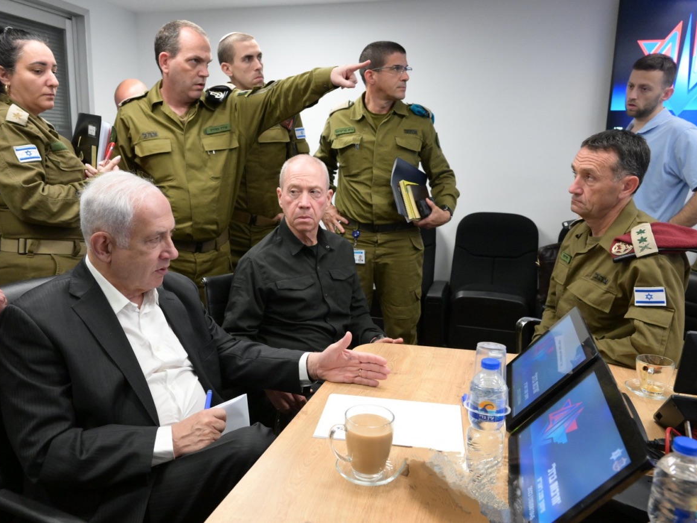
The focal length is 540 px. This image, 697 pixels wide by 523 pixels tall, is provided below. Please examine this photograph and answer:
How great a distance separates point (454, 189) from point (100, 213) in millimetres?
2329

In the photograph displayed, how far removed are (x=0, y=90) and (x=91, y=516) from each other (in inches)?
74.5

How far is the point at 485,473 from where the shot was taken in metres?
1.09

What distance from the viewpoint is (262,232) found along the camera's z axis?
3148 mm

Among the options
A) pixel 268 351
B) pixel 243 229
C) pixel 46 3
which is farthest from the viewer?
pixel 46 3

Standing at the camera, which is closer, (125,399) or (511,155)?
(125,399)

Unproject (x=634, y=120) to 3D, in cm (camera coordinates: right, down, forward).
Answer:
(164, -81, 313)

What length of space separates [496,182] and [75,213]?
3.03 m

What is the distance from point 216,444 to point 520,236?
3174mm

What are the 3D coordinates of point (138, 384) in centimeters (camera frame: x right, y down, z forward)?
(-53, 31, 135)

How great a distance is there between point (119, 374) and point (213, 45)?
3980 millimetres

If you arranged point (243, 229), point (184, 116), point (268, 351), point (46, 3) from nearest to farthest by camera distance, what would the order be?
1. point (268, 351)
2. point (184, 116)
3. point (243, 229)
4. point (46, 3)

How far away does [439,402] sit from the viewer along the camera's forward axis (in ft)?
4.60

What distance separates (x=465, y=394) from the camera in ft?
4.72

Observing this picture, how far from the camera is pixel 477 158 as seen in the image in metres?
4.21

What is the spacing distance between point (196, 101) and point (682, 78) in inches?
124

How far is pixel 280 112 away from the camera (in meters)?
2.56

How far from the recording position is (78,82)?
4.54 metres

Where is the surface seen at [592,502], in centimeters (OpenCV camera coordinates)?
(32, 32, 72)

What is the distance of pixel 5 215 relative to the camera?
7.44 feet

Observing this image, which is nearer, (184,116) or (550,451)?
(550,451)

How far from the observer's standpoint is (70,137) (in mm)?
4736

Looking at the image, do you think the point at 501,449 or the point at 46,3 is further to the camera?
the point at 46,3
